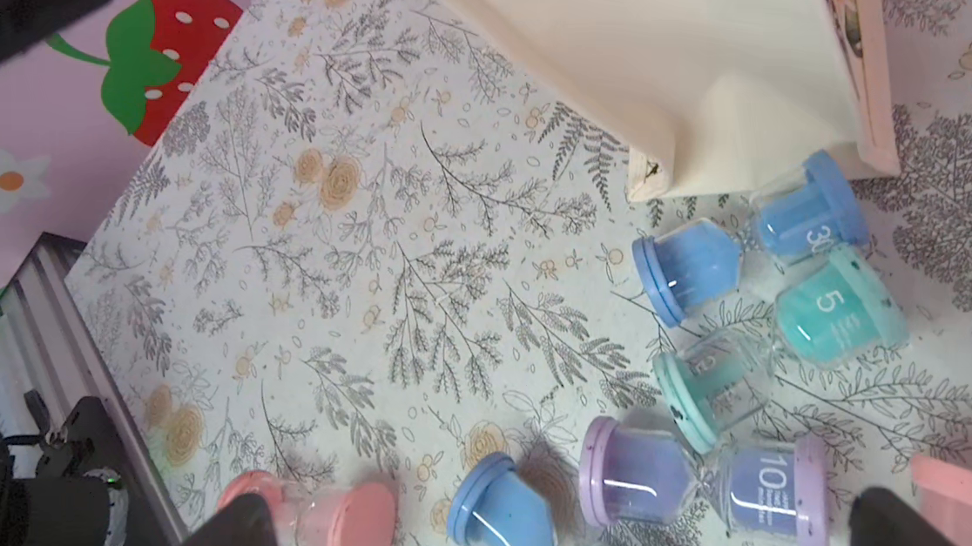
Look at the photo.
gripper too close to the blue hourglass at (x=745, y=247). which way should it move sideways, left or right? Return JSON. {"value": "left"}
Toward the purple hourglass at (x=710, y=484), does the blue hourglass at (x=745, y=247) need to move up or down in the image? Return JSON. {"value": "down"}
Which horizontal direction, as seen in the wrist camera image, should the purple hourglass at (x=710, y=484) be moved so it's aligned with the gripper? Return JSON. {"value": "left"}
